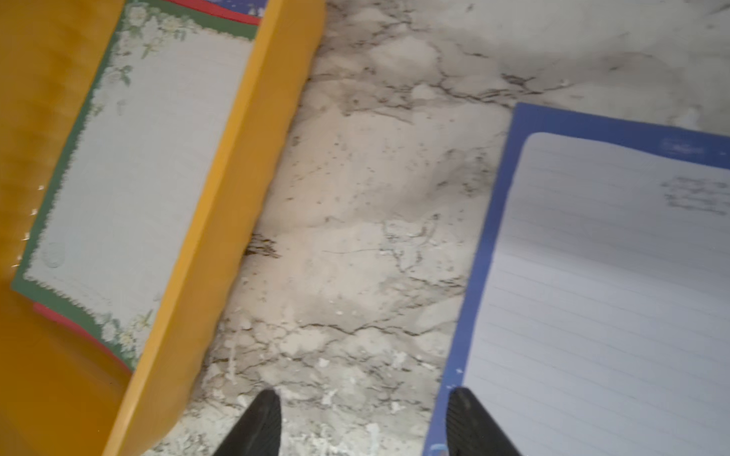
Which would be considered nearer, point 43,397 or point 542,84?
point 542,84

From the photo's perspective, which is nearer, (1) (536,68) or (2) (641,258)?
(2) (641,258)

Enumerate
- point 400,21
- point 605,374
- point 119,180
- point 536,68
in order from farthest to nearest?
point 119,180
point 400,21
point 536,68
point 605,374

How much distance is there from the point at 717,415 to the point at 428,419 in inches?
5.19

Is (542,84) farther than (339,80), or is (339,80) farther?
(339,80)

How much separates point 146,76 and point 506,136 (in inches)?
10.53

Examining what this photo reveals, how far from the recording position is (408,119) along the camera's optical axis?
0.21m

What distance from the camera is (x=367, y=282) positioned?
211 mm

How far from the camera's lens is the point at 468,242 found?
19.7 cm

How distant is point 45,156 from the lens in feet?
0.89

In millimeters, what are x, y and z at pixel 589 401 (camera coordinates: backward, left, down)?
(-174, -113, 81)

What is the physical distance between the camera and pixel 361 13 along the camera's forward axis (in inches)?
8.90

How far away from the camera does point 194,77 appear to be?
0.24 metres

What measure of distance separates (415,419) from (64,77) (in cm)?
35.8

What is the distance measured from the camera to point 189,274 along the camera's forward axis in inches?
6.47

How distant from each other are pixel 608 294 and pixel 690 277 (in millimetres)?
36

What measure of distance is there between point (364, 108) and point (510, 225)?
11.3 centimetres

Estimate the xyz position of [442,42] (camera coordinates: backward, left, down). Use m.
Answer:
(-0.210, -0.048, -0.109)

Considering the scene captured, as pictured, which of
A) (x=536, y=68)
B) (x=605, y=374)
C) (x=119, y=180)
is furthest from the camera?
(x=119, y=180)

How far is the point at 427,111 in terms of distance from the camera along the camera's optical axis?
209 millimetres

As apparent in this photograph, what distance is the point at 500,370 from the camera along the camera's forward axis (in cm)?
18.6

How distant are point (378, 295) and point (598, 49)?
0.586 ft

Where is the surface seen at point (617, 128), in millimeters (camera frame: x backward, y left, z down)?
(-181, -134, -49)
